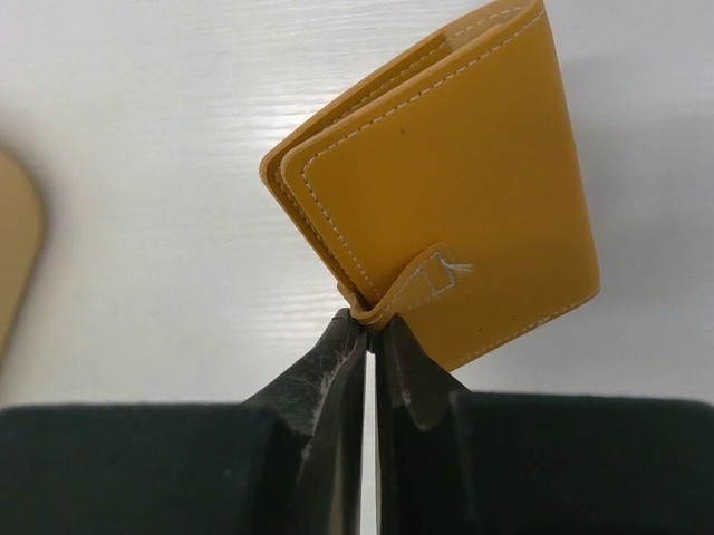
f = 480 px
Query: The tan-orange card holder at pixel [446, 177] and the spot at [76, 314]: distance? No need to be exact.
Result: Around 24 centimeters.
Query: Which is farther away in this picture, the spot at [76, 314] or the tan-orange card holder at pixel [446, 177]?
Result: The spot at [76, 314].
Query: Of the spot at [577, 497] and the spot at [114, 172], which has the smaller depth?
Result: The spot at [577, 497].
